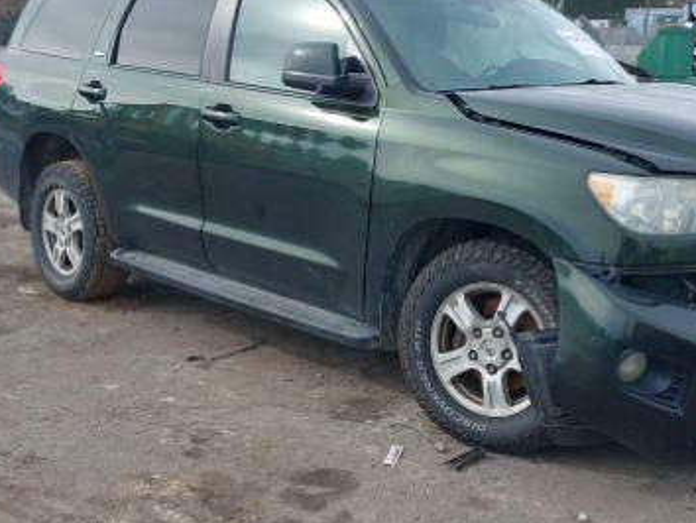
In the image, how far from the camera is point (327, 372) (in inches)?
206

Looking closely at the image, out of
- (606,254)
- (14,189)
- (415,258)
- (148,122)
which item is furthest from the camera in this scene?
(14,189)

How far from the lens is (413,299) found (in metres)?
4.31

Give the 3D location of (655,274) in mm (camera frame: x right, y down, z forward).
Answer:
(1076, 45, 3729)

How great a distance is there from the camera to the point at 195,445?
439 cm

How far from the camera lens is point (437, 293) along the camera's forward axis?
13.8 feet

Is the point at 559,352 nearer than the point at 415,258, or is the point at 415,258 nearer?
the point at 559,352

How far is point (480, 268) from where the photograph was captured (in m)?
4.06

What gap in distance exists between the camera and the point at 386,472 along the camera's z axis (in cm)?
410

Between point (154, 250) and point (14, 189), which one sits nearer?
point (154, 250)

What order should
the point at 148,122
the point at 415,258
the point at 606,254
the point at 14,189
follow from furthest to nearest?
the point at 14,189 > the point at 148,122 > the point at 415,258 > the point at 606,254

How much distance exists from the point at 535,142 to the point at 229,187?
5.58ft

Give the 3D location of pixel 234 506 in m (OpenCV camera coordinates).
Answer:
(-0.40, 0.86, 3.86)

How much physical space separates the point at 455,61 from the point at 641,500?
79.9 inches

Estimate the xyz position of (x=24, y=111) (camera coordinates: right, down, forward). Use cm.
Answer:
(-190, -89, 650)

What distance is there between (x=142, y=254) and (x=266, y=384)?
1.22 meters

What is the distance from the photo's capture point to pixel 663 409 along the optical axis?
362 cm

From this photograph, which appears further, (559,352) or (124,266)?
(124,266)

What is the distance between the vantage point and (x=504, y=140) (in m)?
4.02

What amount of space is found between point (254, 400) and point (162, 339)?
3.52 ft

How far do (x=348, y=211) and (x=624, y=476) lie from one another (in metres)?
1.54

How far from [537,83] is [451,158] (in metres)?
0.85

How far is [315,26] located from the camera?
4.88m
